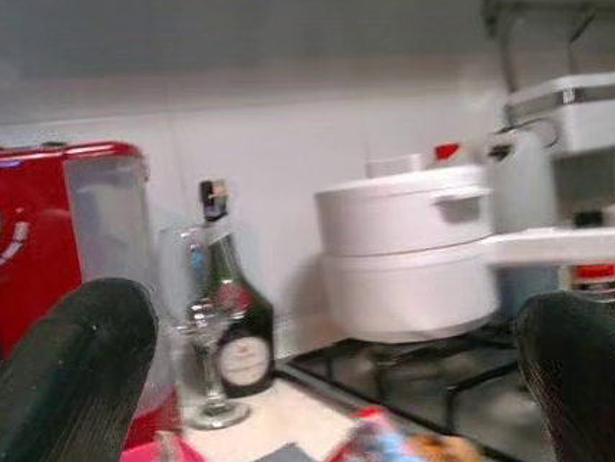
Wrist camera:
(1) Relative to the camera, is pixel column 111, row 396 farther off than pixel column 432, row 27?
Solution: No
(2) Camera distance of pixel column 397, row 200 (cm)? Leave out the unit.
Solution: 58.9
(3) Pixel column 602, row 121 or pixel column 572, row 323: which one is farther away from the camera?
Solution: pixel column 602, row 121
(4) distance from camera to pixel column 323, row 131 (cm)? Leave out the unit.
Solution: 84.2
(5) distance camera pixel column 568, row 380
I need it in cm. Leave out the unit.
Solution: 8.4
